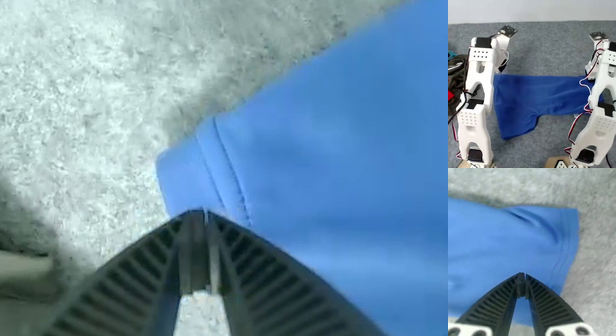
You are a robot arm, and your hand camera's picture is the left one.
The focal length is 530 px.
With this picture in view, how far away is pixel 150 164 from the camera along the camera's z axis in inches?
7.42

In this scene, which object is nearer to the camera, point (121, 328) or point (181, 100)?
point (121, 328)

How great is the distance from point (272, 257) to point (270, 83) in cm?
7.8

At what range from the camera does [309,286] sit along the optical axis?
4.00 inches

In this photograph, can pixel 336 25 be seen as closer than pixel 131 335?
No

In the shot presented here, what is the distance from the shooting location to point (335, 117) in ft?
0.524

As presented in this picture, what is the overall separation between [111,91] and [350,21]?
0.267ft

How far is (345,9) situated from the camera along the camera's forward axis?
6.45 inches

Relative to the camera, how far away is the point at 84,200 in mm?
195

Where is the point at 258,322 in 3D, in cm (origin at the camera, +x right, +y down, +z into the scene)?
(0.6, 2.7, 9.4)

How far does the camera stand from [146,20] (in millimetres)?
166

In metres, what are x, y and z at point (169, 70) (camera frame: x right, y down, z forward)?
(-0.018, -0.032, 0.172)

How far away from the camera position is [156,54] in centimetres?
17.0

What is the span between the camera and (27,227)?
0.661 ft

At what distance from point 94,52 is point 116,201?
5.5 centimetres

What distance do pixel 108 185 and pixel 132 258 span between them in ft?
0.280

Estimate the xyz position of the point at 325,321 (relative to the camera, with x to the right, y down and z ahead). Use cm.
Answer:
(1.7, 2.6, 9.3)

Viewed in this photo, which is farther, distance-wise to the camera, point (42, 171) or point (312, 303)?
point (42, 171)

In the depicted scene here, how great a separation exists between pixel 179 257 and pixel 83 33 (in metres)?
0.089

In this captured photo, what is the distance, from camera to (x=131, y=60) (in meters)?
0.171
